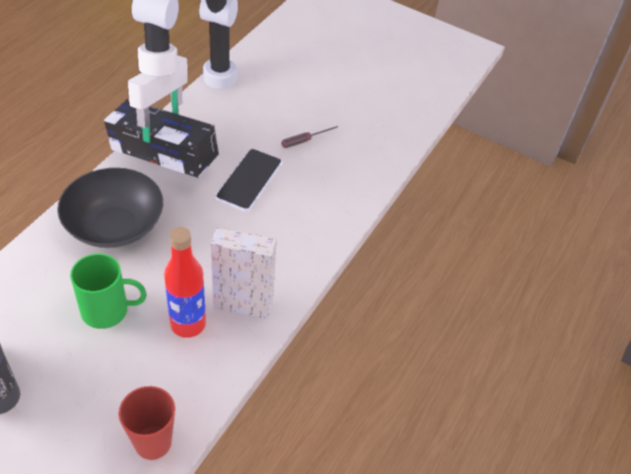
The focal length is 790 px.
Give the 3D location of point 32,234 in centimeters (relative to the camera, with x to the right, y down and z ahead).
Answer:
(-50.5, -0.4, 141.9)

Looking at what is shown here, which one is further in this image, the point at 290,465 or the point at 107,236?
the point at 290,465

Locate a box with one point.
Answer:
(243, 272)

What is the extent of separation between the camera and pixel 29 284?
1350 mm

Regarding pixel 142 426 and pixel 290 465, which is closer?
pixel 142 426

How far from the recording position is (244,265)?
4.061 ft

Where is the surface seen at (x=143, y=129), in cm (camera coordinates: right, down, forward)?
(-31.0, -19.3, 143.2)

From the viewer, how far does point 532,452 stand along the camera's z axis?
2.120 meters

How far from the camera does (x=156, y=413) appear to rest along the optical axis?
117.5 centimetres

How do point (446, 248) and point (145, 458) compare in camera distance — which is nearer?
point (145, 458)

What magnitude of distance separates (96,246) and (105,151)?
4.671 ft

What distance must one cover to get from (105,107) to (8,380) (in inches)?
72.47

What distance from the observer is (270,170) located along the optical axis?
1552 mm

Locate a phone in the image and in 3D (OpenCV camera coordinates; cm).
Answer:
[248,180], at (-12.9, -11.0, 153.1)

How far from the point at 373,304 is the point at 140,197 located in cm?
108.2

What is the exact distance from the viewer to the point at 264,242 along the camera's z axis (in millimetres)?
1224

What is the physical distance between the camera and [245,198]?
1.499 metres

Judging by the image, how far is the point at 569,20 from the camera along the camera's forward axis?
2418 millimetres

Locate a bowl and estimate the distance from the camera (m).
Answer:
(110, 206), 1.467 m

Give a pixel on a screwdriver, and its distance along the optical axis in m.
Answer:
(300, 138), 1.603 m

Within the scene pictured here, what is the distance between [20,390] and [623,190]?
2227 millimetres
